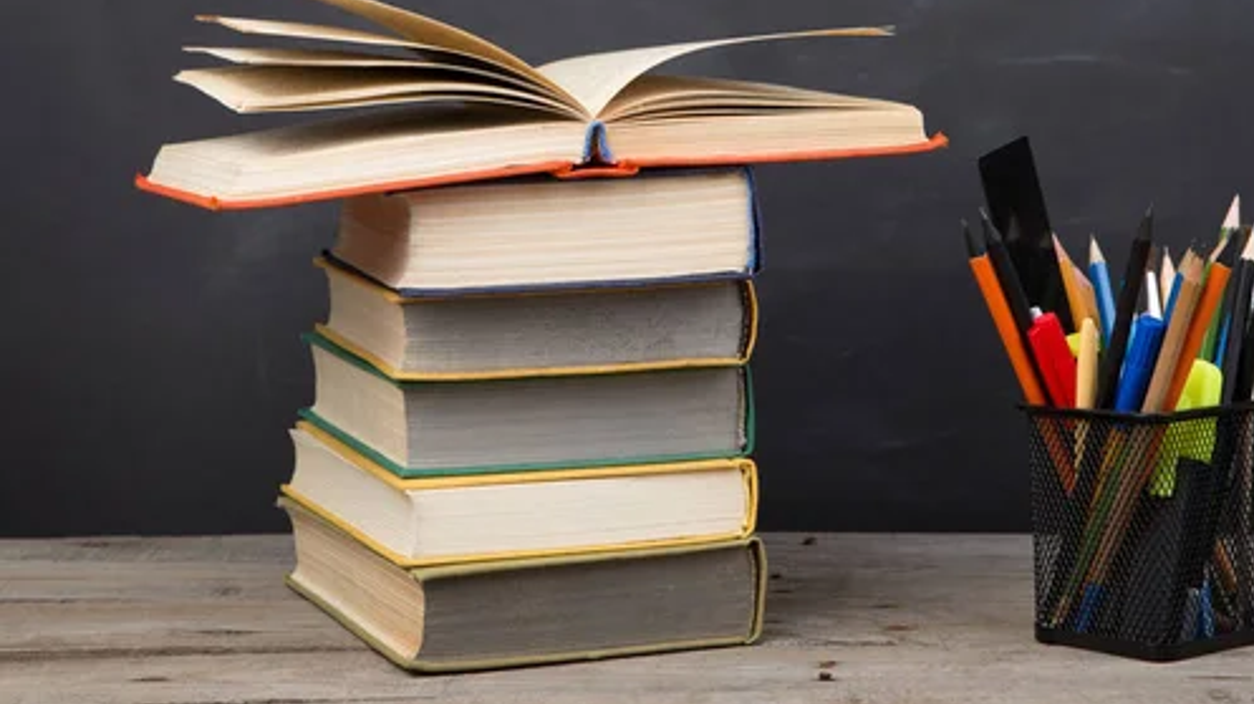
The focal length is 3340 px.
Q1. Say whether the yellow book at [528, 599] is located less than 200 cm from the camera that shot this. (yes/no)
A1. Yes.

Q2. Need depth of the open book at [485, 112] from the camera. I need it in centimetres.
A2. 125 cm.

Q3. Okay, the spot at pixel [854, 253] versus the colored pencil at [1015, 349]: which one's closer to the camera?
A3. The colored pencil at [1015, 349].

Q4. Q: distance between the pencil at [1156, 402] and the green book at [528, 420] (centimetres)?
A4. 23 cm.

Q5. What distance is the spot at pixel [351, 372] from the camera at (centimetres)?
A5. 127 cm.

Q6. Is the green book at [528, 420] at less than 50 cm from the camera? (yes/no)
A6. No.

